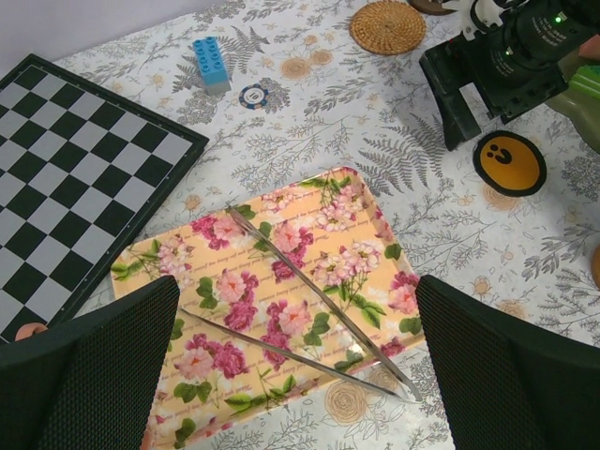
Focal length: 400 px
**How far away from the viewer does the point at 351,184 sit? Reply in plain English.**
The camera's distance to the point at 351,184 comes out to 47.2cm.

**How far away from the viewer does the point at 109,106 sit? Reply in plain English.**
The camera's distance to the point at 109,106 comes out to 52.3cm.

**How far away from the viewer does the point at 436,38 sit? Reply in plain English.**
The camera's distance to the point at 436,38 comes out to 56.7cm.

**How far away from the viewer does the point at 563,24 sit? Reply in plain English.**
The camera's distance to the point at 563,24 comes out to 30.4cm.

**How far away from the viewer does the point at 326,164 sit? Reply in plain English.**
The camera's distance to the point at 326,164 comes out to 49.0cm.

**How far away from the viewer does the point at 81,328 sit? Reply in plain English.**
The camera's distance to the point at 81,328 comes out to 9.2cm.

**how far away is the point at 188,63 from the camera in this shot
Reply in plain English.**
The camera depth at the point at 188,63 is 57.4cm.

